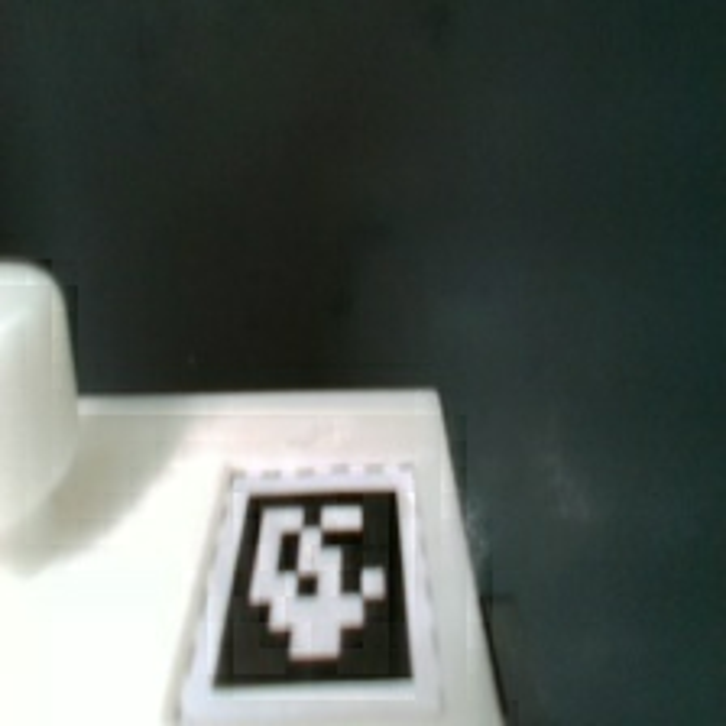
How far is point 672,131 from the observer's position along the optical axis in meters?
0.123

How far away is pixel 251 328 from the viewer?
133 millimetres

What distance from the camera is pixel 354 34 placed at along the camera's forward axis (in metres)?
0.118

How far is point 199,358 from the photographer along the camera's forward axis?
0.135 m

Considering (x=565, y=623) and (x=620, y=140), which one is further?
(x=565, y=623)

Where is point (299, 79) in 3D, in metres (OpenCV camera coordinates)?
(-0.016, -0.037, 0.120)

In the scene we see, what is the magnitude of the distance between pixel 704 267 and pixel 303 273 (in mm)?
103

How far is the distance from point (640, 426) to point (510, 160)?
5.7 cm

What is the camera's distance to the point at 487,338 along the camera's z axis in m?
0.135

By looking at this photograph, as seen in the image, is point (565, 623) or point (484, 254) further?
point (565, 623)

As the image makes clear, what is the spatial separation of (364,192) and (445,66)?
25 mm

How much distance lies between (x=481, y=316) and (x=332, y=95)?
0.161ft

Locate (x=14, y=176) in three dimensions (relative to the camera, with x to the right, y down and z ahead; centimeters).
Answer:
(-8.6, -2.5, 12.4)

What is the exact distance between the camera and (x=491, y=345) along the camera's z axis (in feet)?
0.443

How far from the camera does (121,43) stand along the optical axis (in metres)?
0.118

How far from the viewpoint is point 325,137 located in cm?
12.3

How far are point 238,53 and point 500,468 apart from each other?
0.300ft

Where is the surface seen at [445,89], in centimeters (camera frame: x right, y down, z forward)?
(1.8, -3.5, 12.1)

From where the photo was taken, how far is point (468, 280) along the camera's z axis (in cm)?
13.1

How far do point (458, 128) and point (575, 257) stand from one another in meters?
0.036
